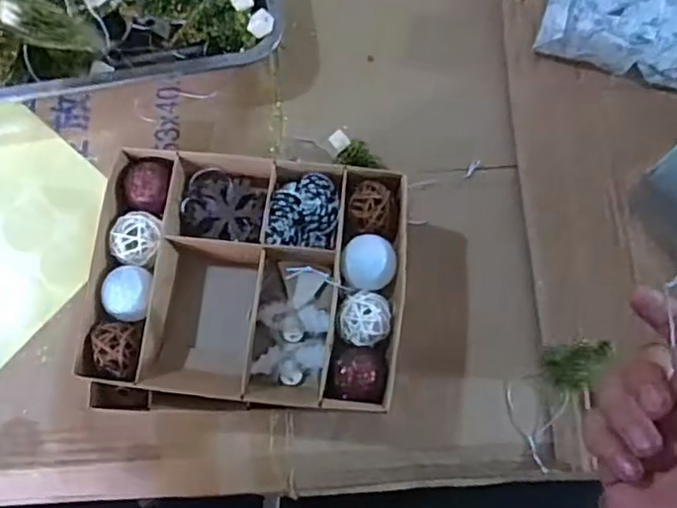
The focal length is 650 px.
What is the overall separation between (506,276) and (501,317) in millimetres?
34

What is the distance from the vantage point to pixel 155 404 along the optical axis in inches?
18.04

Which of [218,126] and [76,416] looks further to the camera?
[218,126]

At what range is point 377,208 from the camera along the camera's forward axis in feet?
1.50

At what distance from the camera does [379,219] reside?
0.46 meters

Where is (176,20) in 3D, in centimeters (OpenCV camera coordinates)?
(-13.7, -19.8, 54.6)

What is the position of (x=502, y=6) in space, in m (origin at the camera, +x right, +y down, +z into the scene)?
(0.141, -0.214, 0.575)

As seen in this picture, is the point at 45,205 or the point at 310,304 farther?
the point at 45,205

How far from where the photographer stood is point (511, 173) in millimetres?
543

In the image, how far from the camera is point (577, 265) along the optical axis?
1.691 feet

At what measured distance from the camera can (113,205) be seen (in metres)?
0.46

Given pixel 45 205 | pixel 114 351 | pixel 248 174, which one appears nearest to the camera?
pixel 114 351

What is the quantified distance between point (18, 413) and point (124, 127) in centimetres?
25.1

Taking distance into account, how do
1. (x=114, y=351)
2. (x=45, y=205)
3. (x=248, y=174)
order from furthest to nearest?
(x=45, y=205) → (x=248, y=174) → (x=114, y=351)

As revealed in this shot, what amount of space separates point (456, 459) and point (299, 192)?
23.1 cm

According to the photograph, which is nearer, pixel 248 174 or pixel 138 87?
pixel 248 174

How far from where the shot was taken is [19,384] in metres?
0.49

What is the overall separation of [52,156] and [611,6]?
0.48 meters

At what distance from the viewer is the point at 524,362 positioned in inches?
19.72

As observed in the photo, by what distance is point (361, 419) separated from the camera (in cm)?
49.9

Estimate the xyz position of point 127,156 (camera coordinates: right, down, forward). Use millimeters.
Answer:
(-153, -71, 467)

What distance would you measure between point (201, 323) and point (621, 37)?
0.39 m

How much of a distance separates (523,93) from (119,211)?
341 millimetres
